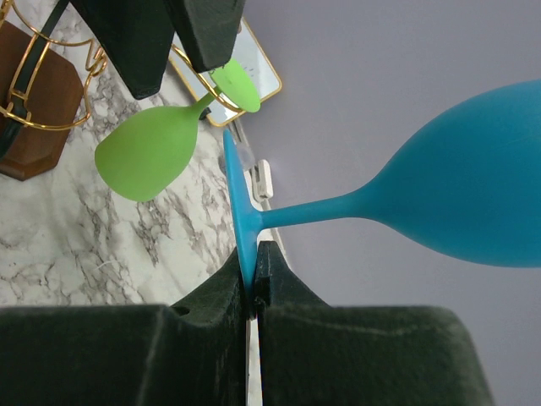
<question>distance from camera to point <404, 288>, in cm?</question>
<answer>64.9 cm.</answer>
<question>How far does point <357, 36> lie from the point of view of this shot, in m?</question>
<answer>0.688 m.</answer>
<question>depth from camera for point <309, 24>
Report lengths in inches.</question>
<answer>29.4 in.</answer>
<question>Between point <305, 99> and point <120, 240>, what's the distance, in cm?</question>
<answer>50.5 cm.</answer>
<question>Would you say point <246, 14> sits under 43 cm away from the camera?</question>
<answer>No.</answer>
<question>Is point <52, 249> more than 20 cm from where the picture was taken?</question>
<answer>Yes.</answer>
